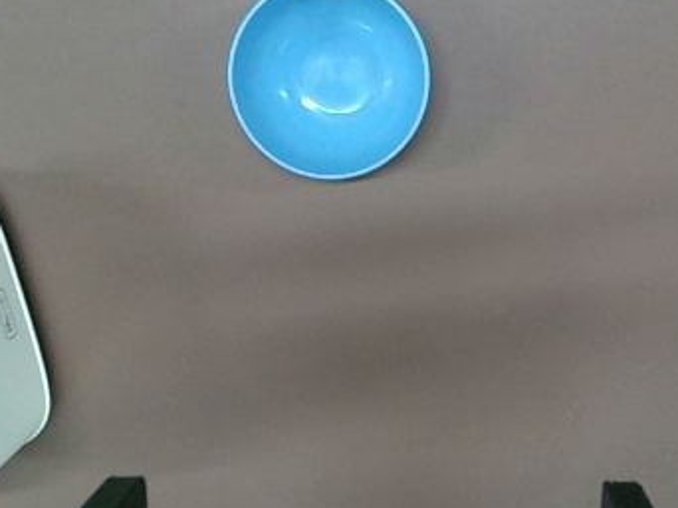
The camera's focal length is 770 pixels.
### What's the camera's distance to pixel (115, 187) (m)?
0.605

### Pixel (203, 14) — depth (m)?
0.562

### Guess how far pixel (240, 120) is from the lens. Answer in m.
0.528

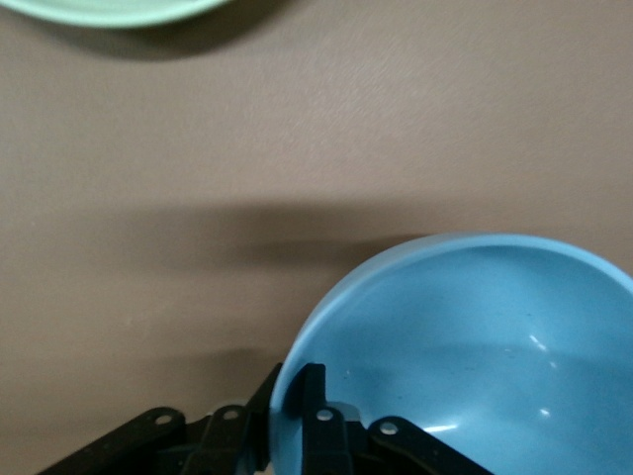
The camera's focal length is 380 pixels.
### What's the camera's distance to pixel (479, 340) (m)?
0.168

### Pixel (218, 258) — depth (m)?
0.170

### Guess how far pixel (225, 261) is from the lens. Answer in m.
0.170

